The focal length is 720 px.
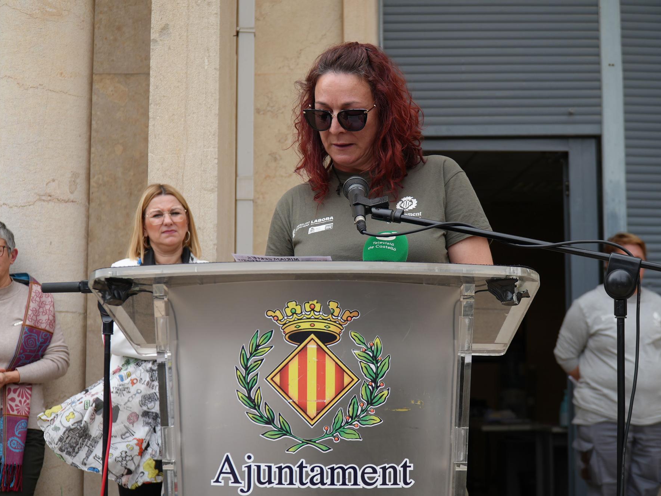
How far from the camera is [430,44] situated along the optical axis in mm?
5426

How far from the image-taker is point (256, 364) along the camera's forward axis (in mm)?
1365

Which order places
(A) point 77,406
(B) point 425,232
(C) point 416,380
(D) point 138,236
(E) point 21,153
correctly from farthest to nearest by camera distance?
(E) point 21,153 > (D) point 138,236 > (A) point 77,406 > (B) point 425,232 > (C) point 416,380

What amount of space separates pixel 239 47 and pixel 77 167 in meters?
1.39

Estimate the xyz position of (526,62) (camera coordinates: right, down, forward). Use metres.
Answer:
(1.48, -1.40, 5.41)

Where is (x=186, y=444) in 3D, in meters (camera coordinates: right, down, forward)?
(-0.28, 0.38, 1.40)

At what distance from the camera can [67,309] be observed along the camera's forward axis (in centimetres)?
470

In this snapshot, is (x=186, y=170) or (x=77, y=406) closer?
(x=77, y=406)

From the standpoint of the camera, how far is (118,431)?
291cm

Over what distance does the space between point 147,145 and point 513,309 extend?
4.30m

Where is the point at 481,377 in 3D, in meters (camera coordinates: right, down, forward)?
(2.75, 2.35, 13.06)

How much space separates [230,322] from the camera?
1.39 m

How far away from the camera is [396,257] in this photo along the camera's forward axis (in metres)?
1.65

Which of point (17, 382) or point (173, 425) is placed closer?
point (173, 425)

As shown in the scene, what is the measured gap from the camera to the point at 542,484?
671cm

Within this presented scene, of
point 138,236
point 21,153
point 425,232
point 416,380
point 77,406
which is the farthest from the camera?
point 21,153

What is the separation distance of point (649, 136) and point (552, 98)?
0.78 metres

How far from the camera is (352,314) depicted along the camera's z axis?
1.37m

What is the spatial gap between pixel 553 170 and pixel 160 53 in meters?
6.23

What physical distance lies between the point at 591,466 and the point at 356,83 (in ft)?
12.4

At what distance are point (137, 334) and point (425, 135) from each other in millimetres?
4136

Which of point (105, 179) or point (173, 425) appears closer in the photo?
point (173, 425)

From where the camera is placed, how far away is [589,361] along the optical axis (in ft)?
16.1
